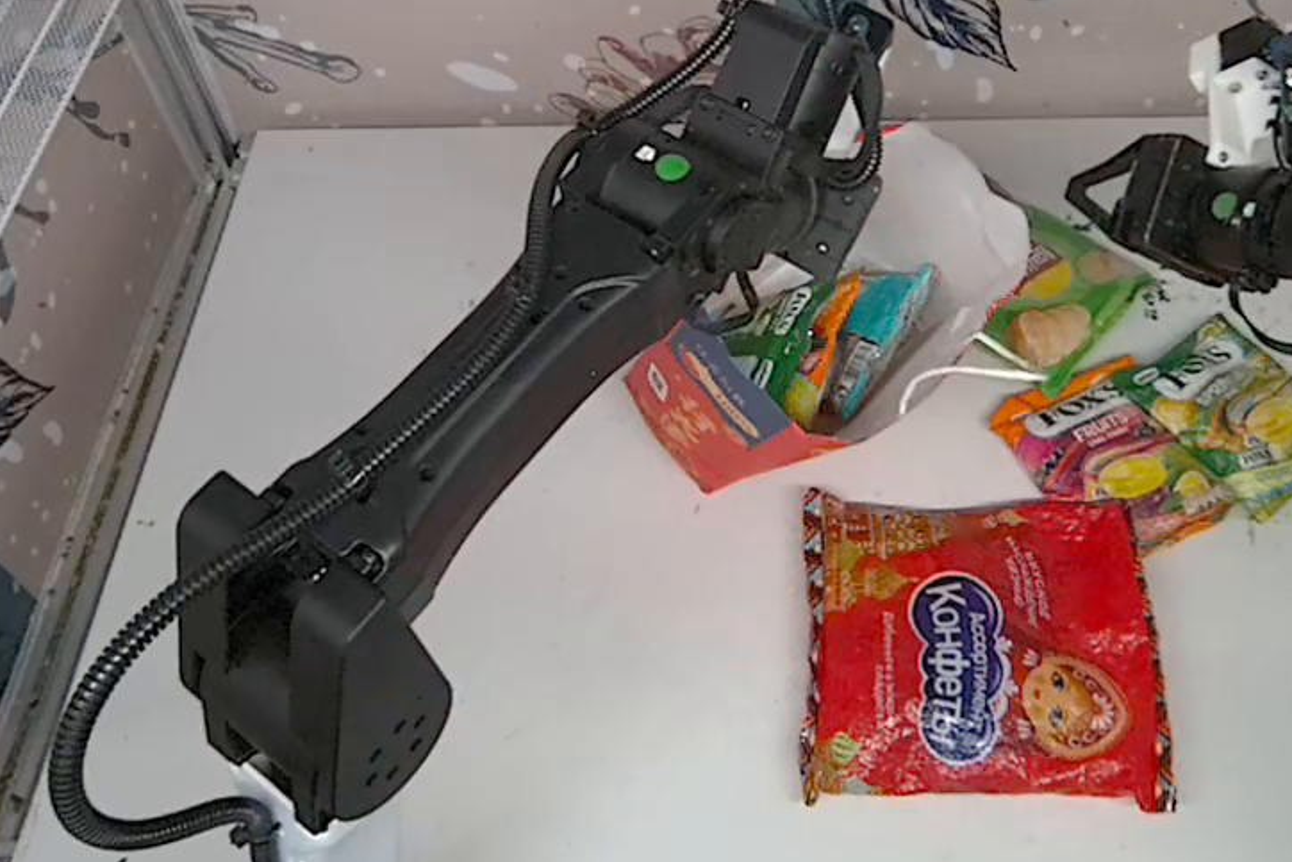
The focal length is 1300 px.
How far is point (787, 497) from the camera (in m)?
0.975
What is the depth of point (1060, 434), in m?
0.988
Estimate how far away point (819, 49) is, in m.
0.621
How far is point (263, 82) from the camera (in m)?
1.228
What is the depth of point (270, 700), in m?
0.494
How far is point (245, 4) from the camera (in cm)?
117.1
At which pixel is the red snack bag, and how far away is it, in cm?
(994, 646), 85.3 cm
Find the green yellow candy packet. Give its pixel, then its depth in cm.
(1237, 402), 99.0 cm
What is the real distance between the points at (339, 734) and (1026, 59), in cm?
91.5
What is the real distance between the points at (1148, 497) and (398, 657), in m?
0.633
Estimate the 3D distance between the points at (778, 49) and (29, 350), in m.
0.707
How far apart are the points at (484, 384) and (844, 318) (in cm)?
46.0
